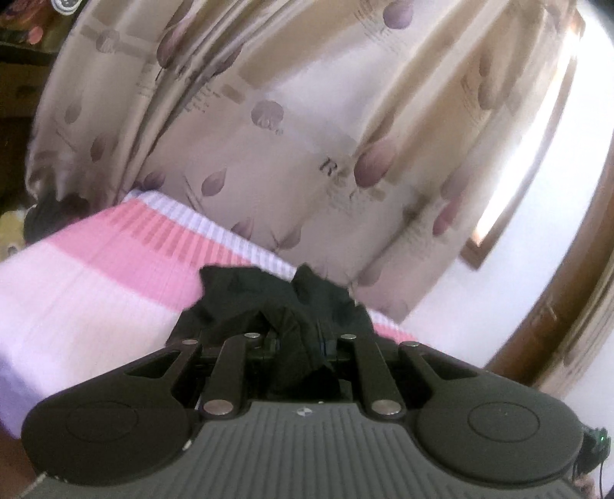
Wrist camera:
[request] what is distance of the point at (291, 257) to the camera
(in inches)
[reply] Approx. 30.7 inches.
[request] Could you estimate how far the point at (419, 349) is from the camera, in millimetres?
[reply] Approx. 88 millimetres.
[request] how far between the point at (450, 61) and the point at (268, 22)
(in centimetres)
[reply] Approx. 48.3 centimetres.
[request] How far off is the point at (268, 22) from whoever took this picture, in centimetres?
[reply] Approx. 50.9 centimetres.
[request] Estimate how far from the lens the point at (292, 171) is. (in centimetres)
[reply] Approx. 70.6 centimetres.
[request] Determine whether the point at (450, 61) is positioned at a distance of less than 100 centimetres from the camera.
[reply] Yes.
